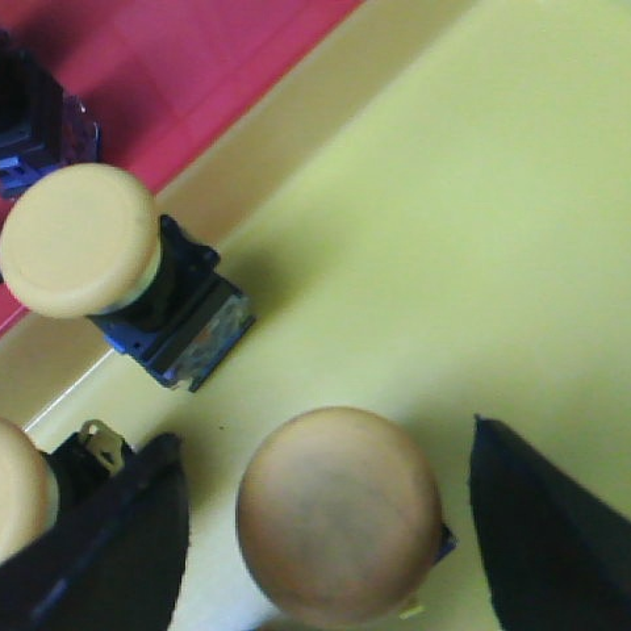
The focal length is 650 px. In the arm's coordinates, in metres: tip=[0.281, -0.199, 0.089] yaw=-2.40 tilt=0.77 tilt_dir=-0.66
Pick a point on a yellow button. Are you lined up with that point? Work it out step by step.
Yellow button: at (80, 250)
Spot straight below the gripper: (337, 478)
Offset right in the picture ≈ -0.057 m
Offset up in the picture ≈ 0.052 m
Picture right, in the arm's axes = (cos(yaw), sin(yaw)) = (cos(-2.40), sin(-2.40)) = (-0.737, -0.675)
Picture up, in the arm's axes = (-sin(yaw), cos(yaw)) = (0.675, -0.737)
Move = offset right × picture right + offset up × picture up = -0.057 × (-0.737, -0.675) + 0.052 × (0.675, -0.737) = (0.077, 0.000) m
New position = tip + move = (0.281, -0.199) + (0.077, 0.000) = (0.358, -0.199) m
Length of the move = √(0.077² + 0.000²) = 0.077 m
Lined up (within 0.02 m)? 0.077 ≥ 0.02, so no
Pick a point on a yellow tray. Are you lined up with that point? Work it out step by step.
Yellow tray: at (477, 210)
Spot straight below the gripper: (337, 478)
Offset right in the picture ≈ 0.038 m
Offset up in the picture ≈ 0.094 m
Picture right, in the arm's axes = (cos(yaw), sin(yaw)) = (cos(-2.40), sin(-2.40)) = (-0.737, -0.675)
Picture up, in the arm's axes = (-sin(yaw), cos(yaw)) = (0.675, -0.737)
Move = offset right × picture right + offset up × picture up = 0.038 × (-0.737, -0.675) + 0.094 × (0.675, -0.737) = (0.035, -0.095) m
New position = tip + move = (0.281, -0.199) + (0.035, -0.095) = (0.316, -0.294) m
Length of the move = √(0.035² + (-0.095)²) = 0.101 m
Lined up (within 0.02 m)? 0.101 ≥ 0.02, so no
